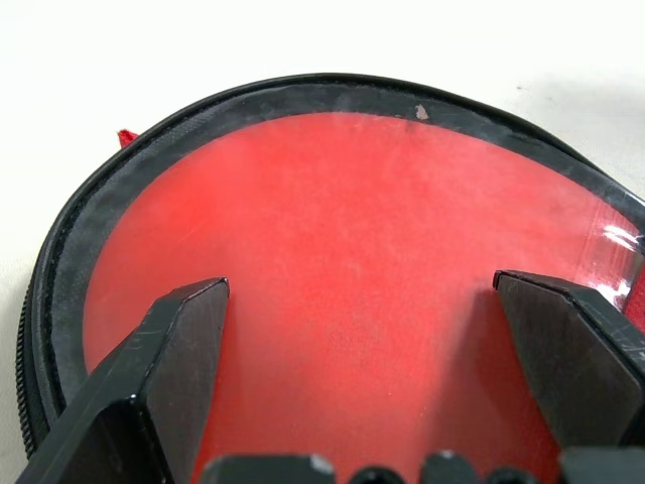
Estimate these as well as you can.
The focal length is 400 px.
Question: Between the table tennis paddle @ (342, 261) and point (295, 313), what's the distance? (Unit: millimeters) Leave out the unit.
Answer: 20

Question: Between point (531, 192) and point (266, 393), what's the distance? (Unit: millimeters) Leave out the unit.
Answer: 106

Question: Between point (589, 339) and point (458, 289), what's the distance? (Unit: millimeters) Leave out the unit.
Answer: 42

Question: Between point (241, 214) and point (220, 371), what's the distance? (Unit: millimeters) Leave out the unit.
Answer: 47

